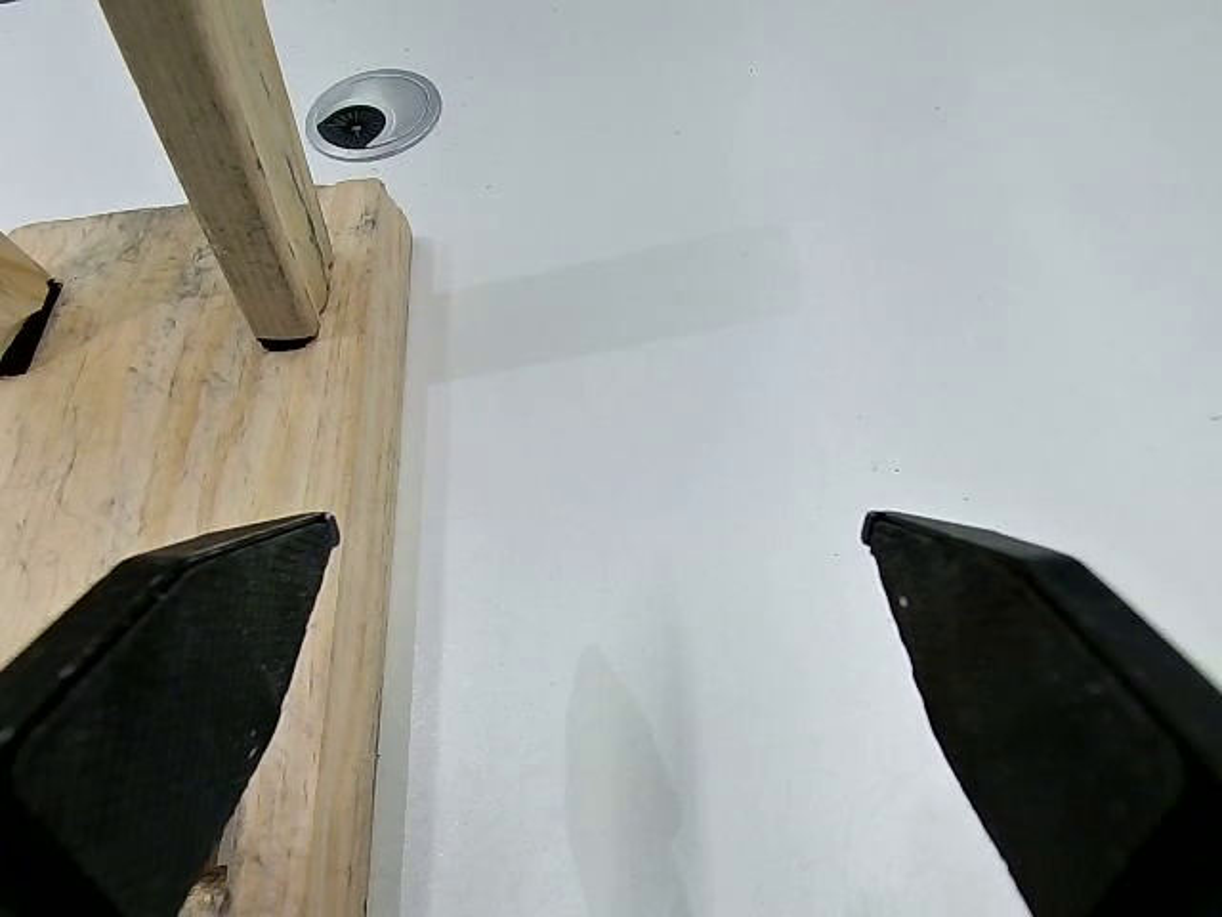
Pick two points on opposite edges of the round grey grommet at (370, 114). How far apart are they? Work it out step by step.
Actual size ≈ 5.9 cm
Endpoints: (308, 114), (438, 114)
Size in pixels = 438 − 308 = 130 px
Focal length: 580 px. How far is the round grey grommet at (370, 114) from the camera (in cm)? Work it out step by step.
Depth = focal length × actual size ÷ size in pixels = 580 × 5.9 ÷ 130 = 26.3 cm
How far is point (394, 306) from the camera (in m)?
0.196
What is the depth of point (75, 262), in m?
0.196
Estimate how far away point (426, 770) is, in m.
0.149
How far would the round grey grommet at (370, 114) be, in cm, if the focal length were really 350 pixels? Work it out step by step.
Depth = focal length × actual size ÷ size in pixels = 350 × 5.9 ÷ 130 = 15.9 cm
